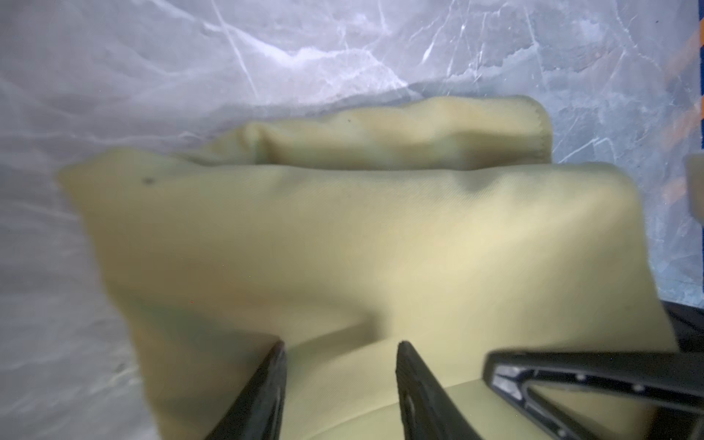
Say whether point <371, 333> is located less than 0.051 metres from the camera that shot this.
Nope
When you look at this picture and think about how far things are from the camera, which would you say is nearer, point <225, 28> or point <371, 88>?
Point <225, 28>
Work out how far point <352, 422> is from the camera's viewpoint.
Approximately 0.11 metres
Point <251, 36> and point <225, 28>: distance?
Approximately 0.01 metres
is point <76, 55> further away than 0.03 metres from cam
Yep
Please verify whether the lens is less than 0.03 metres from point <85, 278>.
Nope
